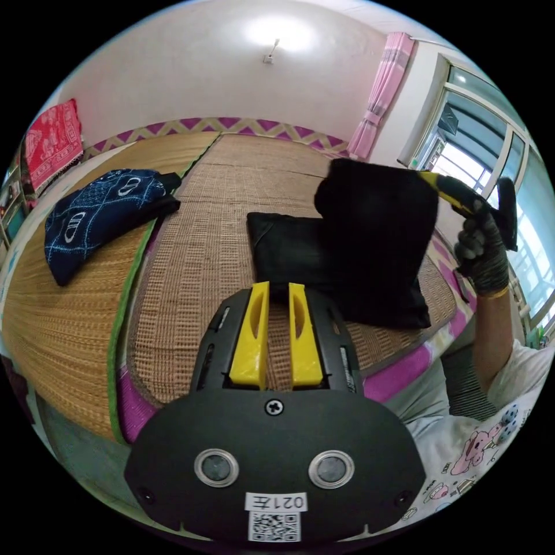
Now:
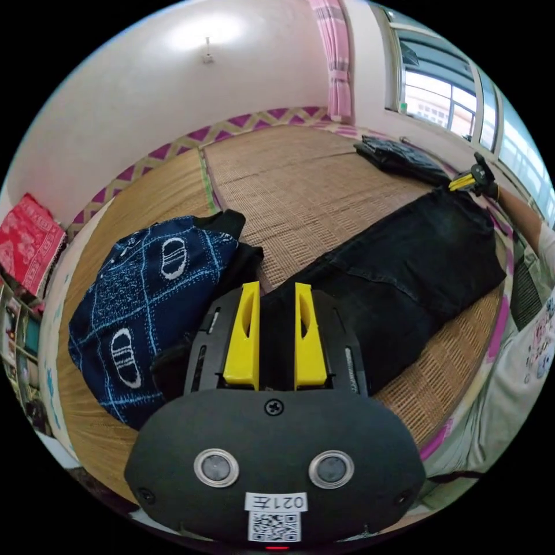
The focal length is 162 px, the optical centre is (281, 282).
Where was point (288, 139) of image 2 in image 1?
[289, 153]
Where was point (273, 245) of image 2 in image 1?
[191, 206]
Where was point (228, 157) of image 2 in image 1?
[231, 148]
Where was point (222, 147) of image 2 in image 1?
[237, 139]
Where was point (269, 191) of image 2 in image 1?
[225, 178]
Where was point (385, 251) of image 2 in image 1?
[261, 232]
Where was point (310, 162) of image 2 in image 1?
[280, 171]
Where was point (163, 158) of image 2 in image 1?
[190, 128]
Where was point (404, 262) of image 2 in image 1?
[271, 244]
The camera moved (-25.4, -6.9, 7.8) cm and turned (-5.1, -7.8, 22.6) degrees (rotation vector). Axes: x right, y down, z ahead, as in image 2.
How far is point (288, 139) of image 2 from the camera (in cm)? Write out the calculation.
Match in image 1: (289, 153)
Lens distortion: too large to triangulate
Depth ~ 84.9 cm
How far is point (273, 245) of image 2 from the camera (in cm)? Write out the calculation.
Match in image 1: (191, 206)
Lens distortion: too large to triangulate
Depth ~ 33.4 cm
